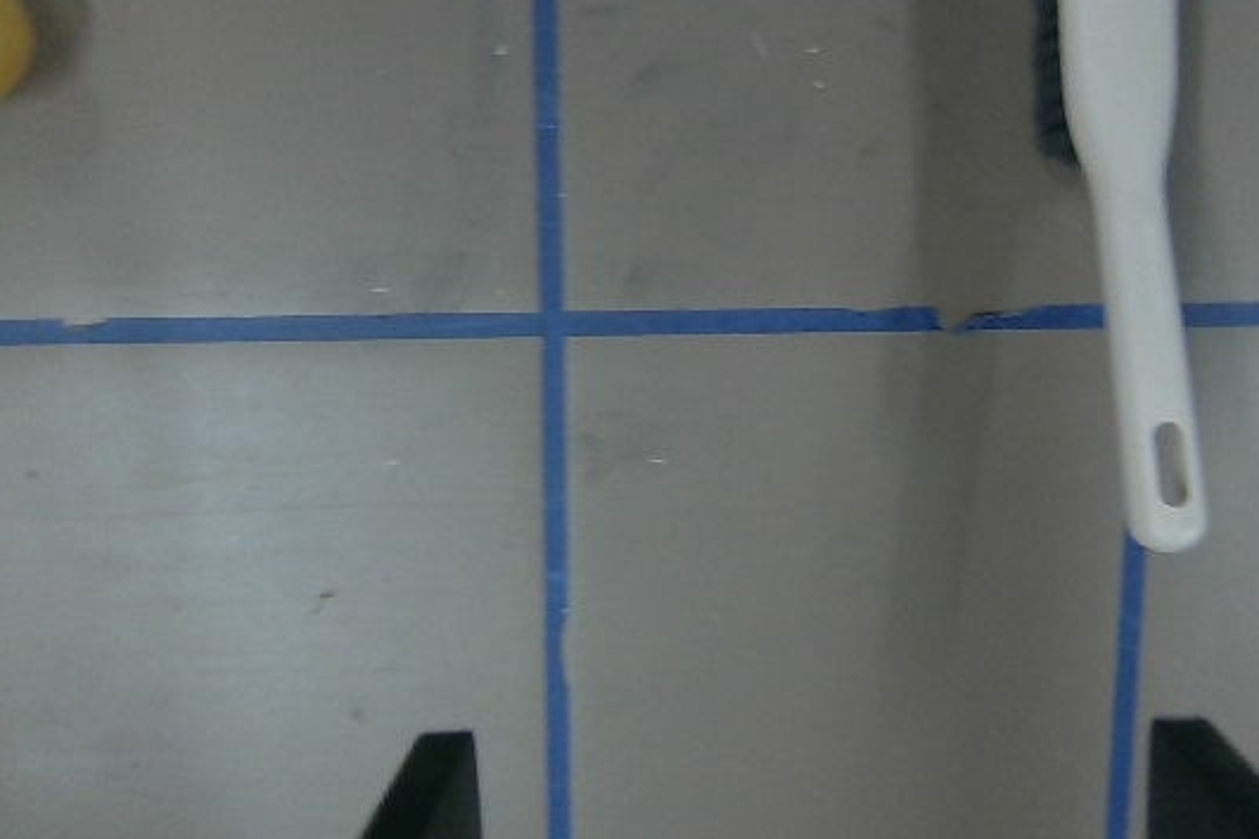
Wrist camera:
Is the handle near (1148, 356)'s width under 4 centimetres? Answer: Yes
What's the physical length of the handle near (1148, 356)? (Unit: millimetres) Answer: It measures roughly 125 millimetres.
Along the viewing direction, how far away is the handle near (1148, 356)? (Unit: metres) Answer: I'd estimate 0.370 metres.
